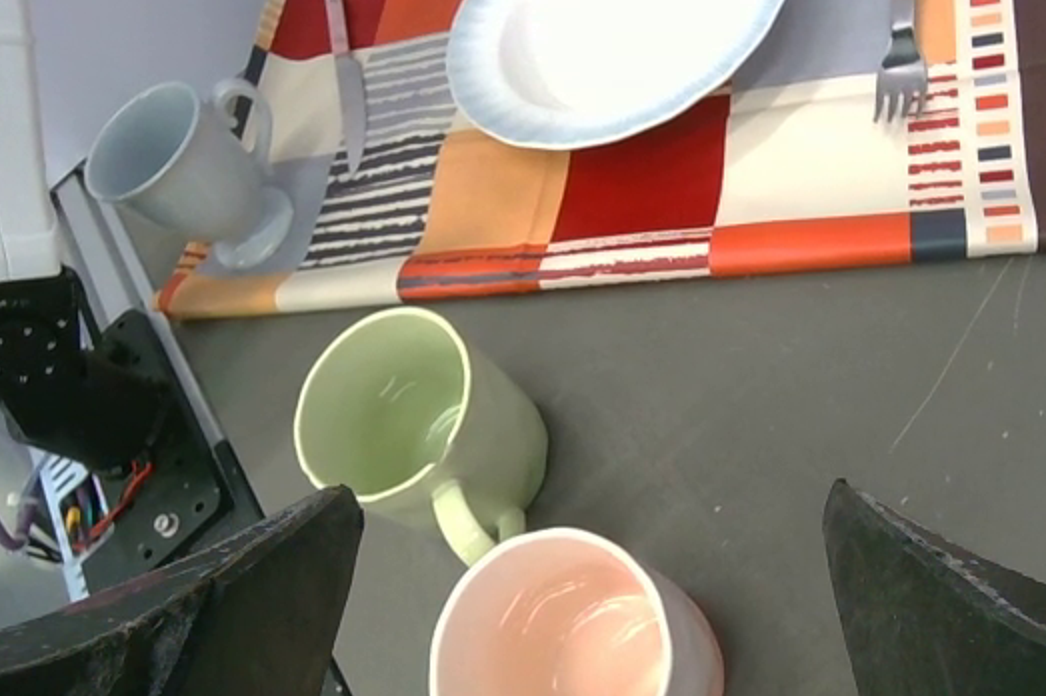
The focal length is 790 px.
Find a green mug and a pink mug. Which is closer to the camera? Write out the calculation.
Green mug: at (409, 421), depth ≈ 39.1 cm
Pink mug: at (575, 663), depth ≈ 33.3 cm
Comparison: 33.3 < 39.1
Closer to the camera: pink mug
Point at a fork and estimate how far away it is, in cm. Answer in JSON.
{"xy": [903, 73], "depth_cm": 39.6}
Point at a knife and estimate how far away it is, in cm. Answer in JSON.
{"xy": [353, 91], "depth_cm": 55.3}
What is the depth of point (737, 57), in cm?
39.3
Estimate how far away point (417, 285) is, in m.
0.45
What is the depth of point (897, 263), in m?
0.36
